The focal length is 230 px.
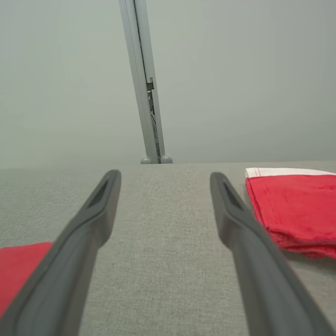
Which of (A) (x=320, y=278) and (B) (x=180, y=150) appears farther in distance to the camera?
(B) (x=180, y=150)

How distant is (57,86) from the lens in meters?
0.75

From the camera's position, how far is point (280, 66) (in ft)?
1.99

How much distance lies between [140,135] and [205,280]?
612mm

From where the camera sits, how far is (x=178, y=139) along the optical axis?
30.30 inches

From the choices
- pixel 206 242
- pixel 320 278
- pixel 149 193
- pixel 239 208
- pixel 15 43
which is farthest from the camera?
pixel 15 43

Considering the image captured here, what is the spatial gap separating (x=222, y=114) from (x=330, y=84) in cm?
29.4

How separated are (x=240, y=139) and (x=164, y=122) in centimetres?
25.1

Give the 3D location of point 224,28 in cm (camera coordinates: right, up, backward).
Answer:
(14.7, 36.4, -59.0)

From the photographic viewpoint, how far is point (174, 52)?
2.104 ft

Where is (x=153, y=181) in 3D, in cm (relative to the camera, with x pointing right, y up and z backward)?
(-2.7, -2.4, -40.8)

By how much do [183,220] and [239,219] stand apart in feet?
0.73

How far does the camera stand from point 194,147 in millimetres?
774

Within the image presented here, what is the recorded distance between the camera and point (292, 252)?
0.780 ft

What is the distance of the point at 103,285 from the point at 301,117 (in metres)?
0.67

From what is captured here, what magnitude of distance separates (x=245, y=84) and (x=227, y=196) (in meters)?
0.64

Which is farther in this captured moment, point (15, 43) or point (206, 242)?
point (15, 43)

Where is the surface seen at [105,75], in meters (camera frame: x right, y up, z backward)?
(-0.194, 0.284, -0.702)

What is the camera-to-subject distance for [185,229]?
0.28m

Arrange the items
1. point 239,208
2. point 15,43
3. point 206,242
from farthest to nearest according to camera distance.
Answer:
point 15,43
point 206,242
point 239,208

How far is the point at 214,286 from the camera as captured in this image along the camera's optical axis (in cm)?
21.4

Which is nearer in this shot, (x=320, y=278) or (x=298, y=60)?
(x=320, y=278)

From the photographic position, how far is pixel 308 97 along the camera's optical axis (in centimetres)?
62.7
